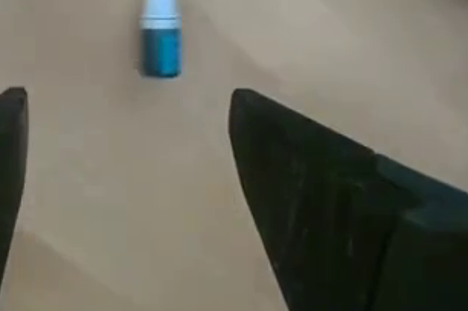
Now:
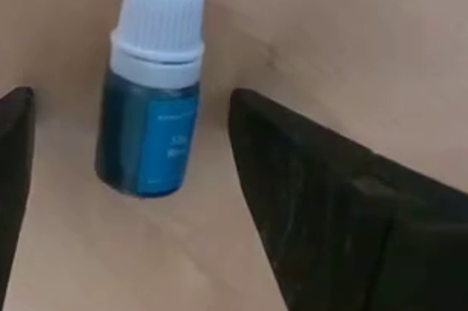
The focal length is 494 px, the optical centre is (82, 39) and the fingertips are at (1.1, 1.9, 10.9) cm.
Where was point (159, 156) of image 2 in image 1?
[168, 58]
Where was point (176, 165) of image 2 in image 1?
[176, 62]
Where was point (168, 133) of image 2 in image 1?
[170, 47]
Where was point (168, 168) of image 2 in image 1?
[173, 63]
